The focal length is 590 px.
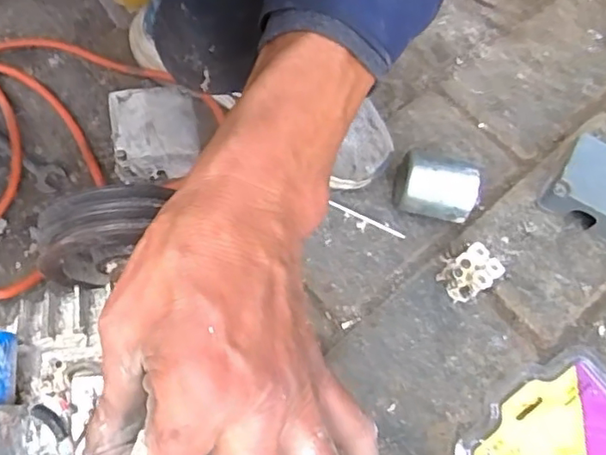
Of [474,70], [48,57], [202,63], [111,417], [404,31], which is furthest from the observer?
[474,70]

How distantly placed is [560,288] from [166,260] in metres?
0.422

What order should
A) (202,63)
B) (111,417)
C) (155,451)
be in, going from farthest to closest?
1. (202,63)
2. (111,417)
3. (155,451)

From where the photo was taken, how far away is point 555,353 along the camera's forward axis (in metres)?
0.516

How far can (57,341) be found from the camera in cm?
29.7

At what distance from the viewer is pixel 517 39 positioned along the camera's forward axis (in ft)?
2.193

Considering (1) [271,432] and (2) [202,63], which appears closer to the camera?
(1) [271,432]

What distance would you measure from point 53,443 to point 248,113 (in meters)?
0.180

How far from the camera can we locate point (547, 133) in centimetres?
60.9

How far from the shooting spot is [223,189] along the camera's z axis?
22.9 cm

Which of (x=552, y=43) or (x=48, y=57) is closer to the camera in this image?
(x=48, y=57)

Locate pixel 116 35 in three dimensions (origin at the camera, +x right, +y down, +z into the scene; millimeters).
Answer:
(-190, -195, 582)

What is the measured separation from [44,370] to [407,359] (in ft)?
0.983

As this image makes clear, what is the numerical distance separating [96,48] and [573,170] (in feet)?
1.517

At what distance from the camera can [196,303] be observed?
0.684 feet

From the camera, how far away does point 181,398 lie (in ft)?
0.648

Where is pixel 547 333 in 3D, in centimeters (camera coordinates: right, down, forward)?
(20.2, 8.8, 52.3)

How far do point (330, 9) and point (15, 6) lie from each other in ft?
1.543

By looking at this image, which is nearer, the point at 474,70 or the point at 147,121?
the point at 147,121

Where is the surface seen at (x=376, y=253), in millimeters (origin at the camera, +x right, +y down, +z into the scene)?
(62, 22, 530)

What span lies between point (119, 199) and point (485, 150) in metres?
0.374

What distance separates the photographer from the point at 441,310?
515mm

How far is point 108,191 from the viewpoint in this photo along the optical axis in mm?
363
